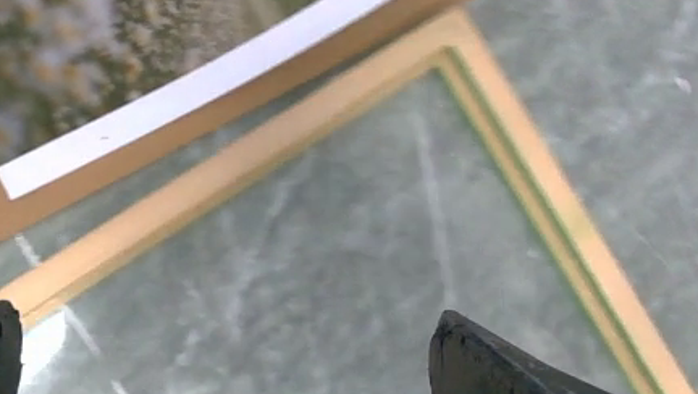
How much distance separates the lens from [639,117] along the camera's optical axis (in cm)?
40.2

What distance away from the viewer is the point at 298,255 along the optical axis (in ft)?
1.12

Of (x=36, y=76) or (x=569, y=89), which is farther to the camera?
(x=569, y=89)

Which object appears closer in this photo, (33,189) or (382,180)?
(33,189)

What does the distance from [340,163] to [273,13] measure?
8.0 centimetres

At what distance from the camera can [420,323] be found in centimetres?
35.7

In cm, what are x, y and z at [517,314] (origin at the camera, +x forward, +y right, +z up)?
(37.2, 8.6, -6.1)

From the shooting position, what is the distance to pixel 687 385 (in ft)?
1.23

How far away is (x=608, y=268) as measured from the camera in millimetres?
367

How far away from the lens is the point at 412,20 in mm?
365

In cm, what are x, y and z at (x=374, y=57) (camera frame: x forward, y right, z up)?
(34.1, 1.1, 6.6)

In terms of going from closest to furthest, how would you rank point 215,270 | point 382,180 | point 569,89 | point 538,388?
point 538,388 → point 215,270 → point 382,180 → point 569,89

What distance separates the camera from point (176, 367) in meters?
0.32

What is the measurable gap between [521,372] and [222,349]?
9.50 inches

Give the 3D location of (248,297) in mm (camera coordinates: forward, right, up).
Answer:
(332, -49, -49)

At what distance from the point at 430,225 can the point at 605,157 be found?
0.347 feet

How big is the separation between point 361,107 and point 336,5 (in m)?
0.05

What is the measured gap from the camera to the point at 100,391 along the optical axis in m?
0.31

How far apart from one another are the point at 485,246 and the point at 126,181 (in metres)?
0.18

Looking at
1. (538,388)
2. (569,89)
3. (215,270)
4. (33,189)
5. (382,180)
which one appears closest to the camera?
(538,388)

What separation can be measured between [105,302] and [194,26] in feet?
0.45

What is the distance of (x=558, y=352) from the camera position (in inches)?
14.84
